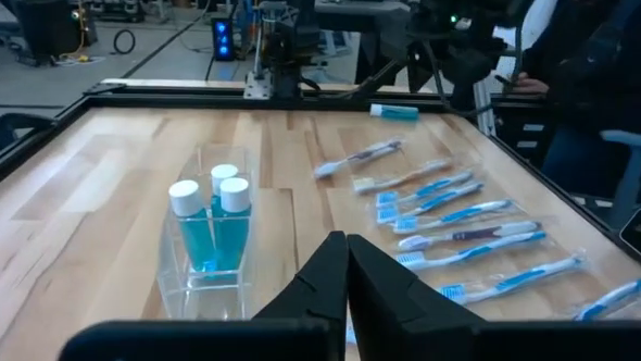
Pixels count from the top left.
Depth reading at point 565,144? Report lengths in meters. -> ~0.80 metres
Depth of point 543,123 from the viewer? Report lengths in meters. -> ~0.78 metres
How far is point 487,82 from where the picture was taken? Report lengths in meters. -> ~0.68 metres
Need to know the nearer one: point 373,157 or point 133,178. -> Point 133,178
